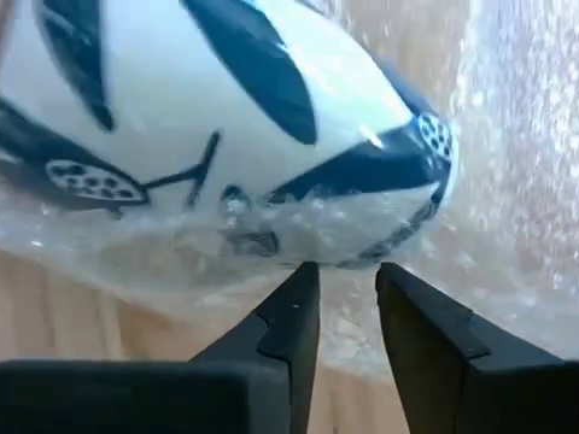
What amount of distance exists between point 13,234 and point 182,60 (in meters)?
0.10

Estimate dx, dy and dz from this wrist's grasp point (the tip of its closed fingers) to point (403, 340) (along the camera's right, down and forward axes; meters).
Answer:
(0.005, 0.008, -0.025)

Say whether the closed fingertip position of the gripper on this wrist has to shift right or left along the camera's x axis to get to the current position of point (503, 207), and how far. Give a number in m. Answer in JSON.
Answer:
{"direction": "right", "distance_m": 0.082}

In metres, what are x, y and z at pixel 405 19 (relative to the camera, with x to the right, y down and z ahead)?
(0.051, -0.086, 0.167)

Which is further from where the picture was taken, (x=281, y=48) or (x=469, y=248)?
(x=469, y=248)

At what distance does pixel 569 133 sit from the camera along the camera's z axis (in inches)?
7.18

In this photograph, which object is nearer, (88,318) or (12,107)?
(12,107)

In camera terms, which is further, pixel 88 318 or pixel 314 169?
pixel 88 318

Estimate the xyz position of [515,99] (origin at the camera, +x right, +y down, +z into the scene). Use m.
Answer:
(0.107, -0.056, 0.177)

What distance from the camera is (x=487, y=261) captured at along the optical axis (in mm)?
178

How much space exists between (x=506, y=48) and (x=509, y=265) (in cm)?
10.3

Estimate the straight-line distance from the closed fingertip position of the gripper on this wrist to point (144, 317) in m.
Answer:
0.09

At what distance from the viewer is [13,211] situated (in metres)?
0.14

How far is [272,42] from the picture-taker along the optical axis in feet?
0.29

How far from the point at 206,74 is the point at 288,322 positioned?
0.186 ft

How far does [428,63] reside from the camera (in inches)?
6.68

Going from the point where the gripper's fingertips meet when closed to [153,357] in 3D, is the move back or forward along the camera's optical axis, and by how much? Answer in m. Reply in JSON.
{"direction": "forward", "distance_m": 0.048}

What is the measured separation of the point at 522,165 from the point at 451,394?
15.6 centimetres

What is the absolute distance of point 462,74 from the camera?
0.17 meters

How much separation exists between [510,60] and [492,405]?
0.587ft

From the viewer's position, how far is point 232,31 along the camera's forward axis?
0.287 ft

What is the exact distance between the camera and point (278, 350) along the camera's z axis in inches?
2.40

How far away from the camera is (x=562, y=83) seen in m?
0.18

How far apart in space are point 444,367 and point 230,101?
0.07 m

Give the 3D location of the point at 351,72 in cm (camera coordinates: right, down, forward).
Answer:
(1.6, -3.6, 9.7)
